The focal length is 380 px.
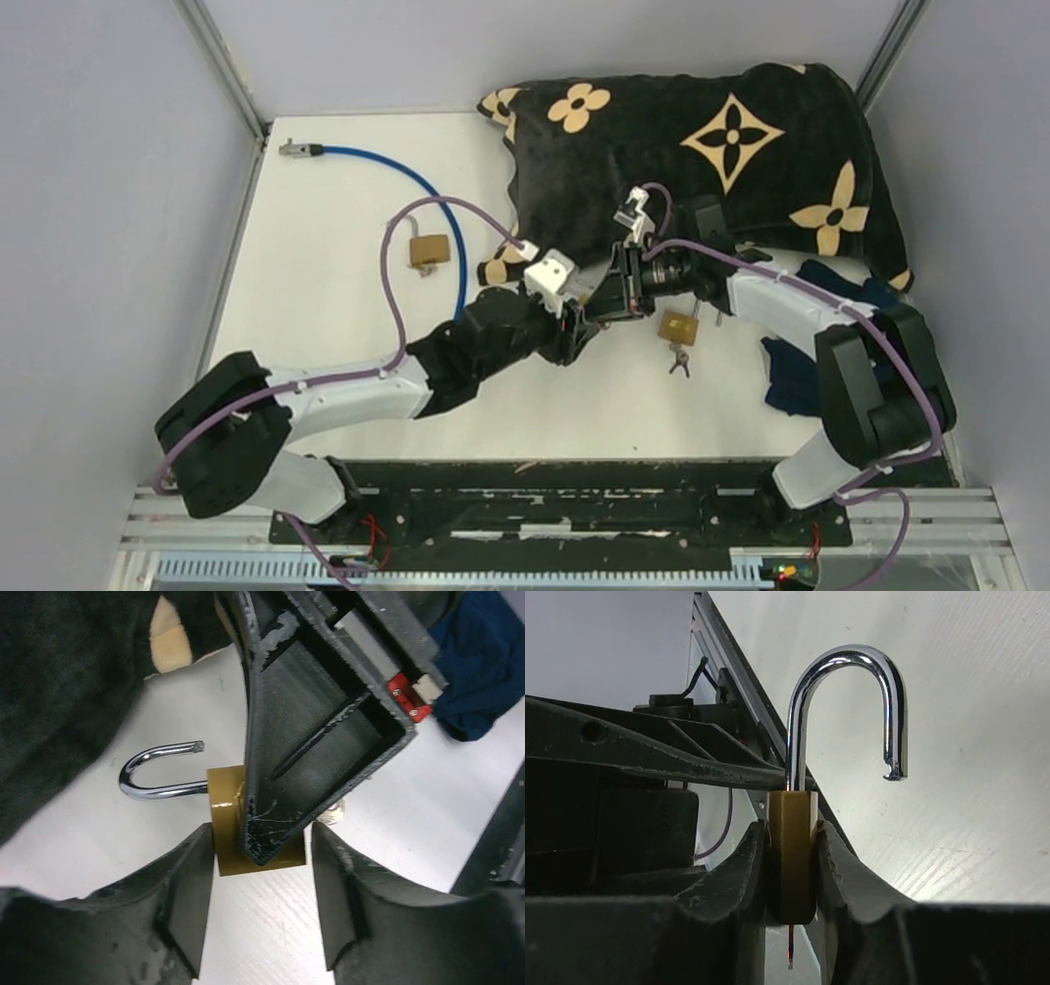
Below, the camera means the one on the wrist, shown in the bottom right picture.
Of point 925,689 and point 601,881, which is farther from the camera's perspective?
point 925,689

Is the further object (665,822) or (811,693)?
(665,822)

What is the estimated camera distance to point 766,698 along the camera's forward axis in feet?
1.60

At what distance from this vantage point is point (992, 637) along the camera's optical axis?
0.663 feet

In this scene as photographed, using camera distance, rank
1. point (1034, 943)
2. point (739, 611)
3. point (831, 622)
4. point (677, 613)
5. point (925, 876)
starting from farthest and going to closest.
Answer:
1. point (677, 613)
2. point (739, 611)
3. point (831, 622)
4. point (925, 876)
5. point (1034, 943)

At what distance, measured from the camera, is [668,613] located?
72.0 centimetres

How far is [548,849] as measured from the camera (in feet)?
0.51

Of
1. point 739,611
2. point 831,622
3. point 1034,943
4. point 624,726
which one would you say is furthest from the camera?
point 739,611

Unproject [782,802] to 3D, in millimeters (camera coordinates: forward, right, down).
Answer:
(112, -1, 4)

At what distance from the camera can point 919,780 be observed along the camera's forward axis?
0.869ft

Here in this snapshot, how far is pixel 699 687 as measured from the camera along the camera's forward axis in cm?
73.9

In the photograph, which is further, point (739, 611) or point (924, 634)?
point (739, 611)

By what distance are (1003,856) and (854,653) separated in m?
0.17

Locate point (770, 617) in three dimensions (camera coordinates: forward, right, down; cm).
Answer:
(43.9, -1.9, -19.7)

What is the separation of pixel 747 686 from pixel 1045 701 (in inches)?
15.75

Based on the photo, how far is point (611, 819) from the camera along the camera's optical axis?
0.17 m

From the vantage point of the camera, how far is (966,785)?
0.23m

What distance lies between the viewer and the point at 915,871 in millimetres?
282

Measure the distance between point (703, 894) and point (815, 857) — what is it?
1.67 inches

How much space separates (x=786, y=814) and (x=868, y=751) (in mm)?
214

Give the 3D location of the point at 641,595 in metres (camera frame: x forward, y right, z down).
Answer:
(0.678, -0.259, -0.341)

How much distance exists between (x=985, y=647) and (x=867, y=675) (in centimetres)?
10.5

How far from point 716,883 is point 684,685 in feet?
2.75
